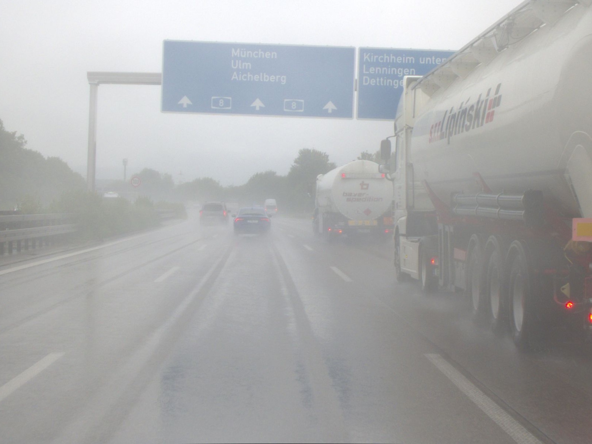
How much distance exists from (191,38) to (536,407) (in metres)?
57.1

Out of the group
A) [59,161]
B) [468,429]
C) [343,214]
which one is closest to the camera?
[468,429]

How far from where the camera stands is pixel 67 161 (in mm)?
64950

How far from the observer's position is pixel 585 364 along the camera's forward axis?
32.5 ft

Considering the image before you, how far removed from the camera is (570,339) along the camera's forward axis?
998 cm

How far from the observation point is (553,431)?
31.5ft

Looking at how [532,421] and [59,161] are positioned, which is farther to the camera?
[59,161]

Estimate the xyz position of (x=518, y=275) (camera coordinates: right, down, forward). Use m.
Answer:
(1.79, 0.43, 10.19)

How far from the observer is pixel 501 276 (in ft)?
33.1

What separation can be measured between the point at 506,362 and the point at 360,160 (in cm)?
3827

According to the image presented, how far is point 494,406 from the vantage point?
977 centimetres

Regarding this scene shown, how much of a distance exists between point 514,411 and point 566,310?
97 centimetres

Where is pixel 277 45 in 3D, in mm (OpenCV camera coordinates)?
(-978, -9086, 65646)

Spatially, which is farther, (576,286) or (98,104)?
(98,104)

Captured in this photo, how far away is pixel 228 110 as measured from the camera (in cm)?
6562

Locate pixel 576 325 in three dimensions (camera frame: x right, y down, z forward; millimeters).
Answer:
(2207, 809, 10009)

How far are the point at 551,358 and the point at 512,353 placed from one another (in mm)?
311

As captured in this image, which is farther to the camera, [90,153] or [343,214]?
[90,153]

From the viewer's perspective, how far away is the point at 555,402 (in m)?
9.89

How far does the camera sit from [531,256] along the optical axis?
10025 mm

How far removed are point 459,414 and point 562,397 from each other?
80 centimetres

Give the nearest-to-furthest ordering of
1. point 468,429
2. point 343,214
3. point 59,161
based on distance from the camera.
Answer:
point 468,429 < point 343,214 < point 59,161

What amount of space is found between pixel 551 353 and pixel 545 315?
8.06 ft
